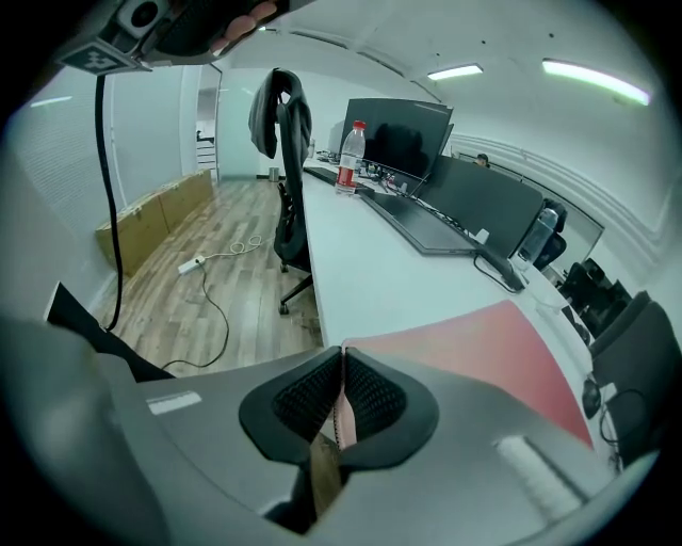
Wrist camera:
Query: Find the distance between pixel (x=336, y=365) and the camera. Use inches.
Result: 4 inches
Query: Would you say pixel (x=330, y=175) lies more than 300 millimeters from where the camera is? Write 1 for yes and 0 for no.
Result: 1
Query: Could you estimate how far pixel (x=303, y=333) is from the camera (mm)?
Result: 852 millimeters
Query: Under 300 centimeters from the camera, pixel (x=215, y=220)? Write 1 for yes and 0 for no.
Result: 1
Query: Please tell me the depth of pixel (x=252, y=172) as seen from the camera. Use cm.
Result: 288 centimeters
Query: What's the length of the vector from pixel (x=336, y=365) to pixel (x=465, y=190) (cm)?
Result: 71 centimeters
